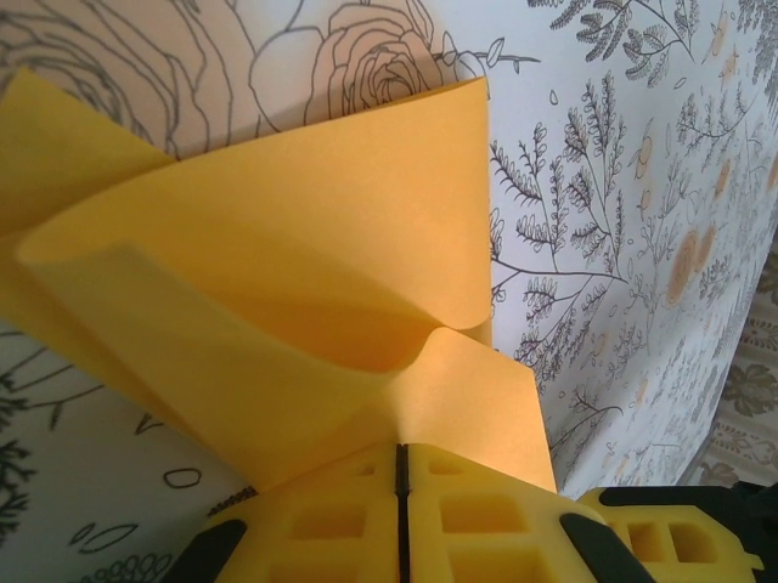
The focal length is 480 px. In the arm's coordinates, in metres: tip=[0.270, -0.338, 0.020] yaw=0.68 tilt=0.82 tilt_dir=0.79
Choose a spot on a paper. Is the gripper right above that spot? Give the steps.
Paper: pixel (304, 243)
Going straight down, the gripper lands at: (386, 455)
Gap right in the image ≈ -0.017 m
Gap up in the image ≈ 0.049 m
Image right, in the arm's axes = (cos(yaw), sin(yaw)) = (cos(0.68), sin(0.68)) = (0.778, 0.629)
Image up, in the arm's axes = (-sin(yaw), cos(yaw)) = (-0.629, 0.778)
Move = gap right × image right + gap up × image up = -0.017 × (0.778, 0.629) + 0.049 × (-0.629, 0.778) = (-0.044, 0.027) m
Goal = tip + move = (0.270, -0.338) + (-0.044, 0.027) = (0.226, -0.311) m
Distance to move = √((-0.044)² + 0.027²) = 0.052 m
Lined up (within 0.02 m)? 0.052 ≥ 0.02, so no
